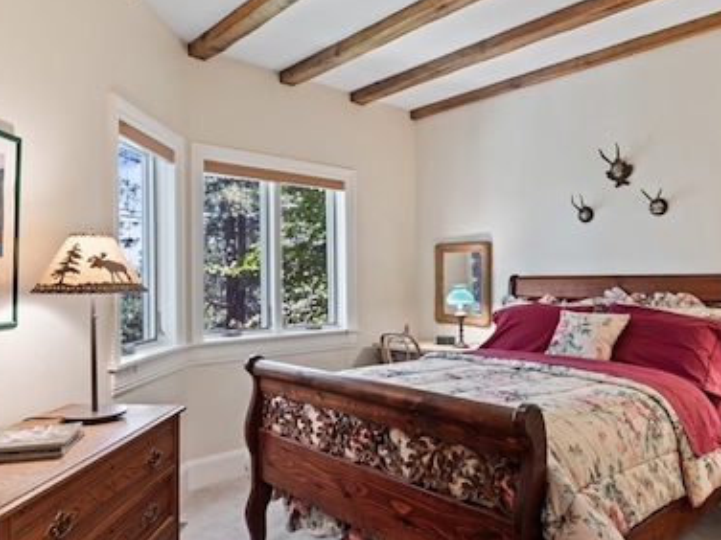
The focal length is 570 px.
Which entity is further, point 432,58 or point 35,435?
point 432,58

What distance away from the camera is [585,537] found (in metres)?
1.61

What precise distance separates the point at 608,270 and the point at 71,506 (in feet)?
11.0

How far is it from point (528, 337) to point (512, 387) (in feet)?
3.52

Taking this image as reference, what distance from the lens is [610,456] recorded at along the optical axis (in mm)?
1989

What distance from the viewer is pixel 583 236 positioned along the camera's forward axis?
3904 millimetres

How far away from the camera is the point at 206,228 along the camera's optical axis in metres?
3.89

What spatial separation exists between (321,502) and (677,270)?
2.53 metres

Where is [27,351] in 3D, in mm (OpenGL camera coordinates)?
(-1209, -298, -2095)

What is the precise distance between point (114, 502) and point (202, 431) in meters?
1.95

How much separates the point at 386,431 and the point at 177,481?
849 millimetres

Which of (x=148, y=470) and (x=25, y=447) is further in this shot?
(x=148, y=470)

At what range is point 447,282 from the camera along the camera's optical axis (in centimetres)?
481

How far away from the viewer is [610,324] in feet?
10.1

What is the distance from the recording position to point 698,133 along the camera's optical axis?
133 inches

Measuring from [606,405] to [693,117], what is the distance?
84.2 inches

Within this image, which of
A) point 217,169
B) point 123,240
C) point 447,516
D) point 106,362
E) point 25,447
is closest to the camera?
point 25,447

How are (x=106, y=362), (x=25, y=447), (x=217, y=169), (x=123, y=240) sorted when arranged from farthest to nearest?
(x=217, y=169)
(x=123, y=240)
(x=106, y=362)
(x=25, y=447)

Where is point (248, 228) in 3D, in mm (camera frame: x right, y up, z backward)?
(-814, 297, -4175)

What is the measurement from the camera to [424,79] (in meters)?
4.09

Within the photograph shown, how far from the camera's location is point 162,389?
329 cm

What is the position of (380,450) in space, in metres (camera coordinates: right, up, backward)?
(0.08, -0.70, -2.19)

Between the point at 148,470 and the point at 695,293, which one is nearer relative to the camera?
the point at 148,470
